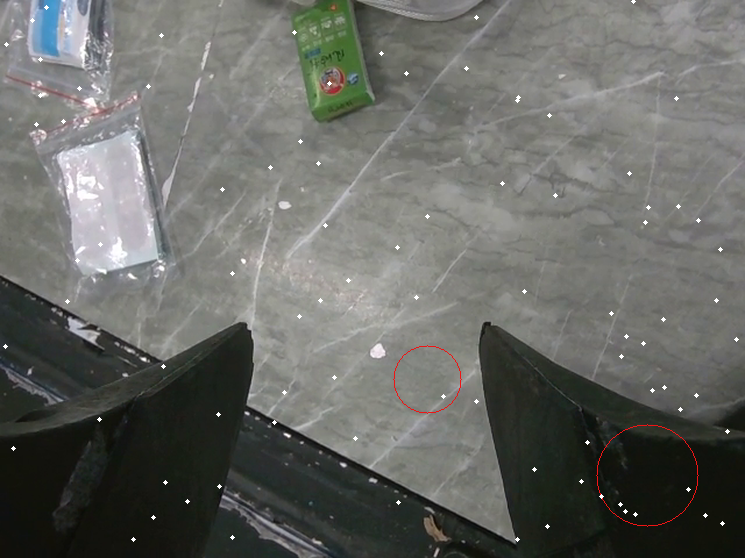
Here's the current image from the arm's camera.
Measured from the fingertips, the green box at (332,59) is 7 inches away.
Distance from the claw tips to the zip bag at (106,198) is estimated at 10 inches.
